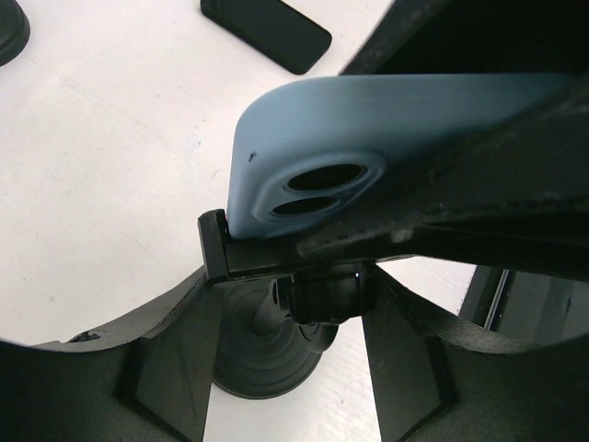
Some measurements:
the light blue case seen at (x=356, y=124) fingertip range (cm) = 9.6
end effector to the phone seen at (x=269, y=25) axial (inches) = 14.5
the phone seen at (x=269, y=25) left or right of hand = left
